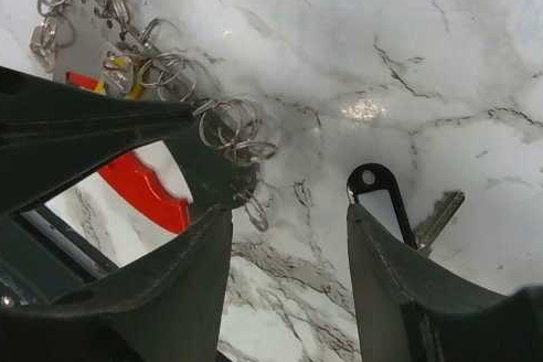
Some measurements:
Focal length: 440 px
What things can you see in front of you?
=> Metal rings, a key, a black tag, something red, and a marbled surface.
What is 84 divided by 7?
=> 84 divided by 7 is 12.
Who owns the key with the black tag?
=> I can't tell who owns it from the photo.
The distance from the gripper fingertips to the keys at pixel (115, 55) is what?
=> Roughly 13.2 centimeters.
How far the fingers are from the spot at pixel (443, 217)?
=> Roughly 6.6 centimeters.
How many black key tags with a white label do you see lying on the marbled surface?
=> Just one.
